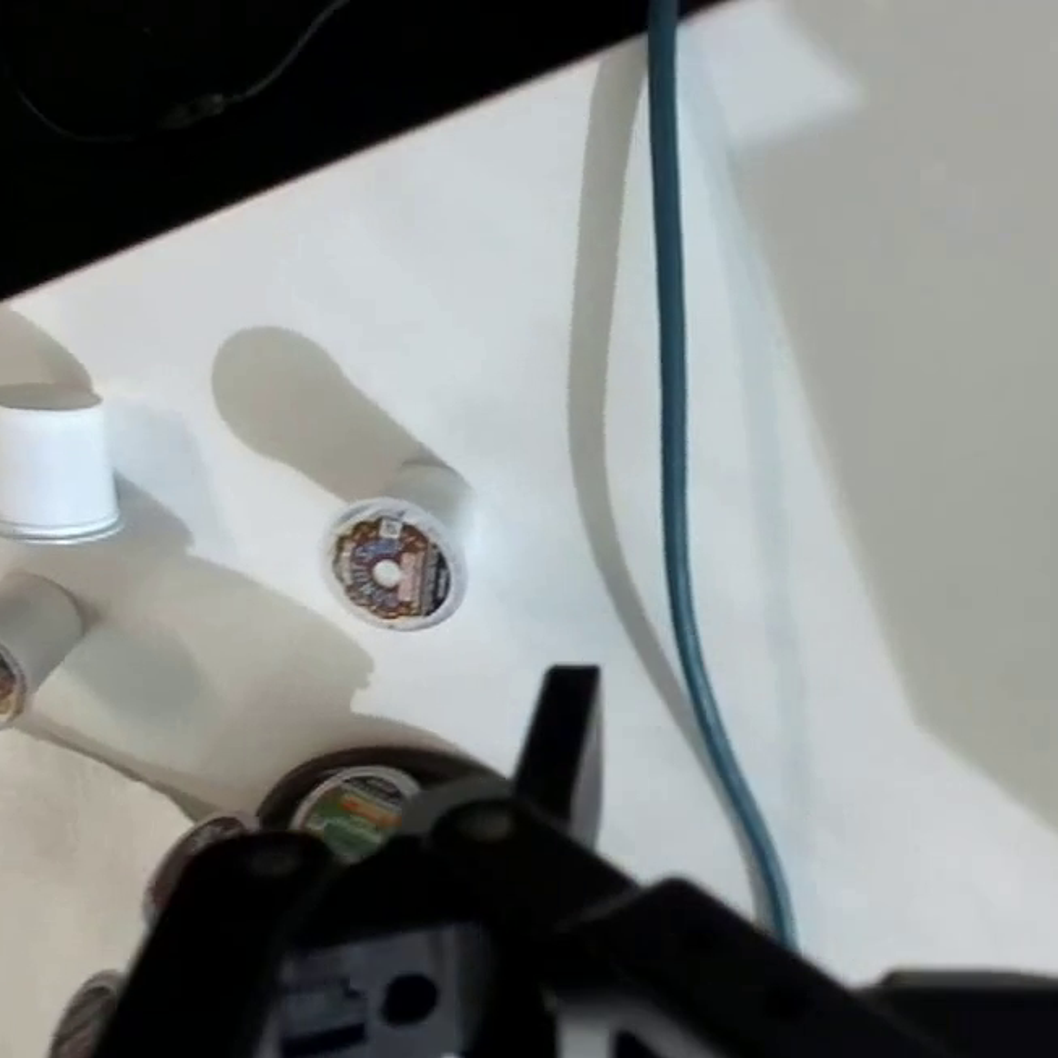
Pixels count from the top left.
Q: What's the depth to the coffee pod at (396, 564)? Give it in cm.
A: Roughly 38.0cm from the viewpoint.
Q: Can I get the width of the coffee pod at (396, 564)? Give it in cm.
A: Best guess: 4.5cm.
